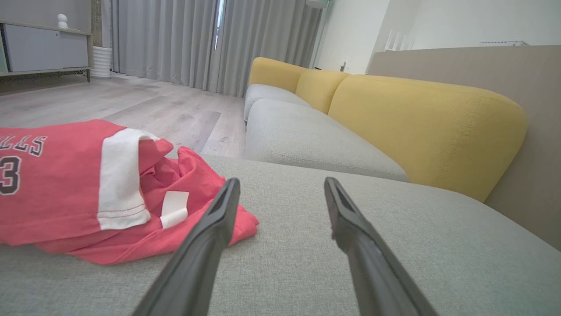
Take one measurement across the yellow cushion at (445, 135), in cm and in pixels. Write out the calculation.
Real span: about 108.2 cm
Edge pixels: (331, 104), (515, 154)
Apparent span = sqrt((515 - 331)^2 + (154 - 104)^2) = 191 px
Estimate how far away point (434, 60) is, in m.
1.17
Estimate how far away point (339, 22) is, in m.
2.50
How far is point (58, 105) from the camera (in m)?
1.45
